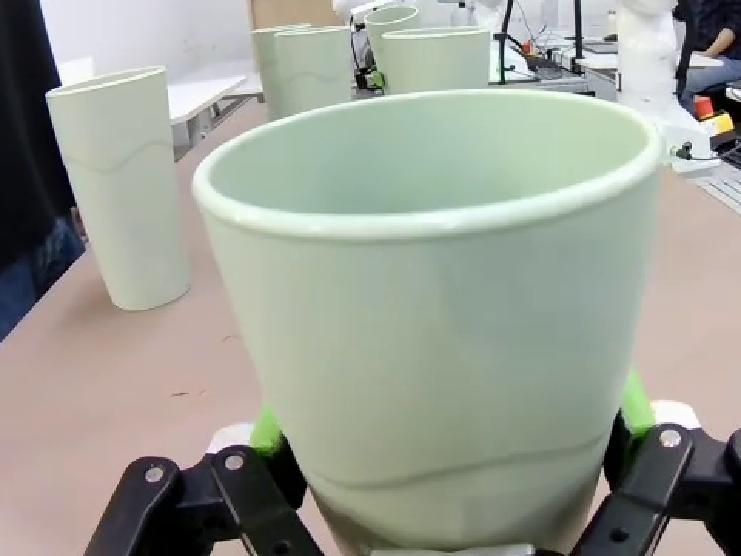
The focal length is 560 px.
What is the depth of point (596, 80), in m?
2.091
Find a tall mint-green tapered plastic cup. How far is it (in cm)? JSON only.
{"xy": [432, 268], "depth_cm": 6.4}
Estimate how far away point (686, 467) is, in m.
0.086
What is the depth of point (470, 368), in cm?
7.1
